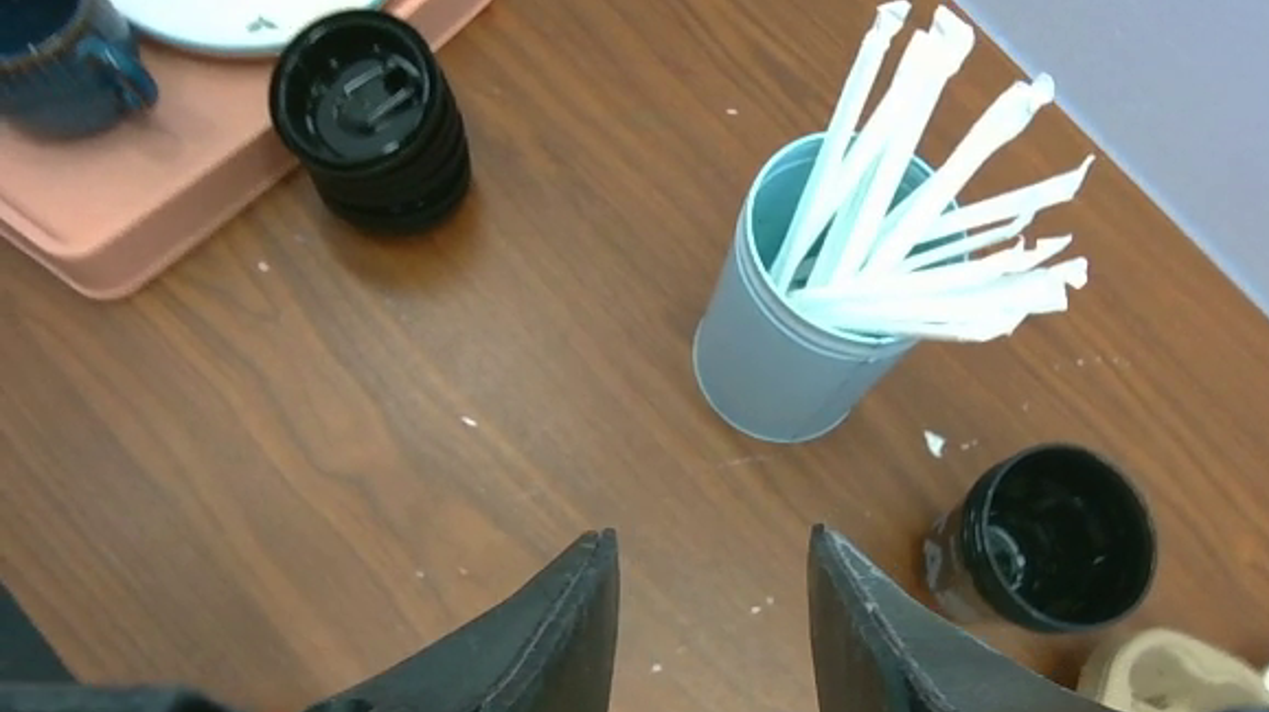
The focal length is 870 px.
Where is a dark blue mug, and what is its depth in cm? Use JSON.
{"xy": [75, 77], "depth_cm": 43.9}
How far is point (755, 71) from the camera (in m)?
0.594
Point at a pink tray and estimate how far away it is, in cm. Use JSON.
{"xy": [104, 209], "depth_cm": 47.1}
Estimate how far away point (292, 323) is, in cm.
48.9
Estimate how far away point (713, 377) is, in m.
0.496
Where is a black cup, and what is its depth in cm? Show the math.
Position in the image: (1044, 548)
Edges: (925, 538), (1153, 538)
Size in the image = 1153 − 925 = 228 px
Real size ≈ 11.2 cm
Depth = focal length × real size ÷ size in the image = 870 × 11.2 ÷ 228 = 42.7 cm
